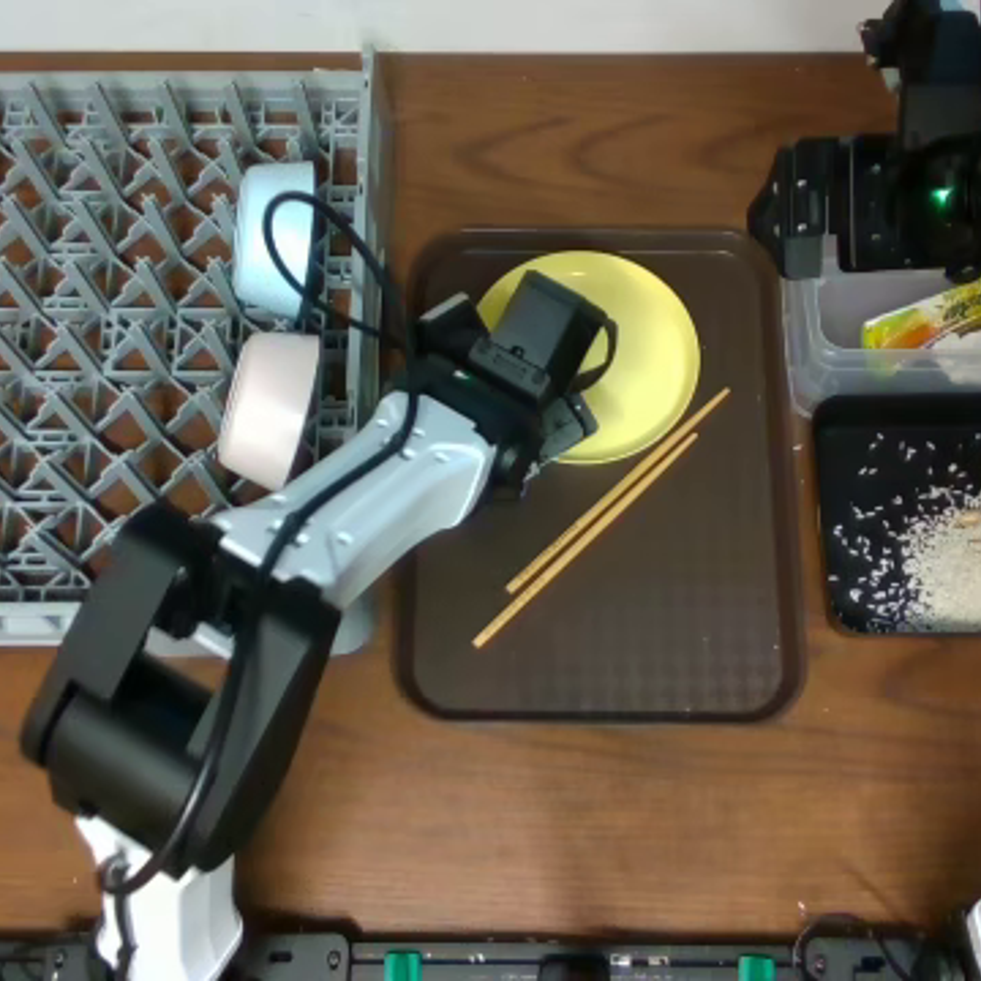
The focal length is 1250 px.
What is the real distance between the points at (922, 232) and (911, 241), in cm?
1.2
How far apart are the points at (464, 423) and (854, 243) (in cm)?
21.0
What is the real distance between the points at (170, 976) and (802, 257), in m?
0.486
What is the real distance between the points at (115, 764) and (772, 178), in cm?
42.7
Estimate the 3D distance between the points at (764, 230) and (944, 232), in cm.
11.2
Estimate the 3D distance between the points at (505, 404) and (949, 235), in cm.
23.2
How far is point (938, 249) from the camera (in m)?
0.597
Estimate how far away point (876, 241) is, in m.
0.607
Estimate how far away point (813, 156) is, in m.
0.613
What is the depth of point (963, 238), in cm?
57.3
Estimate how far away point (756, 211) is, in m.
0.680
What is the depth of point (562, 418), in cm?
83.0
